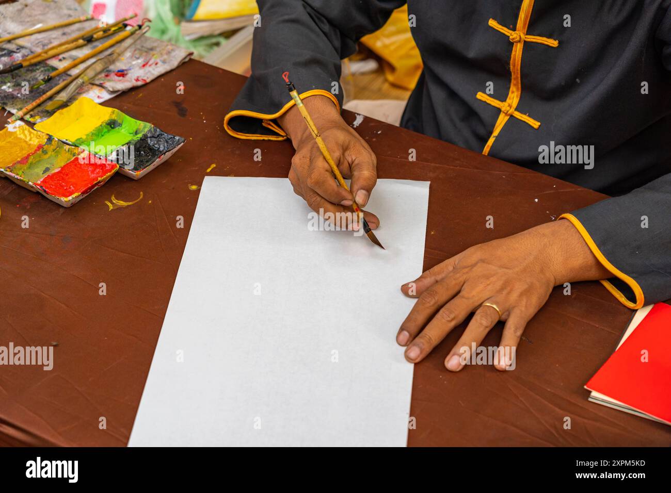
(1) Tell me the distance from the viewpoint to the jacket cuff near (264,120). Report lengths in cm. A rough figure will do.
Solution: I'd say 106 centimeters.
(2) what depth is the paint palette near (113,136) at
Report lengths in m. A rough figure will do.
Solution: I'd say 1.03 meters.
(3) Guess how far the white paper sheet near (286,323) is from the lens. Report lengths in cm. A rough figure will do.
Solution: Depth: 87 centimeters.
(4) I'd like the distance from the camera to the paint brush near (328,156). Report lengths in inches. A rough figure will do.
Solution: Its depth is about 37 inches.
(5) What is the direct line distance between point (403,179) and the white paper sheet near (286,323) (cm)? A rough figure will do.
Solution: Just about 23 centimeters.
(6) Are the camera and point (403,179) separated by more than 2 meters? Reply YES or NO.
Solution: NO.
